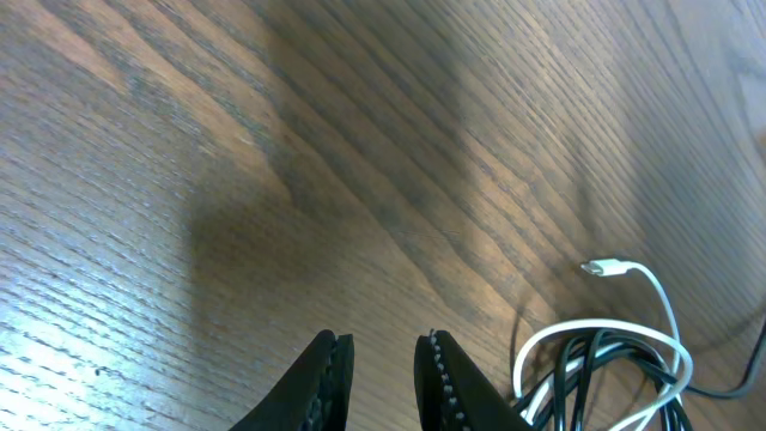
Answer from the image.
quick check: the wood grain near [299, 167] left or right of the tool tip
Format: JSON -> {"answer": "left"}
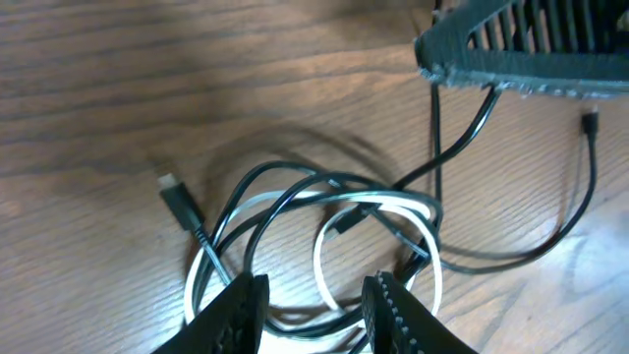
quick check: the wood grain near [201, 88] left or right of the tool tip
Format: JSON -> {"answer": "left"}
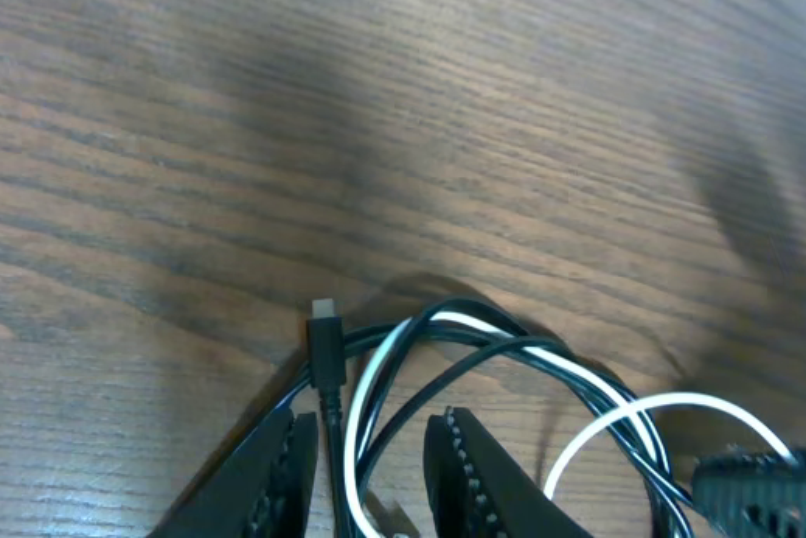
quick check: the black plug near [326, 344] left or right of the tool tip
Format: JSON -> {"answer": "left"}
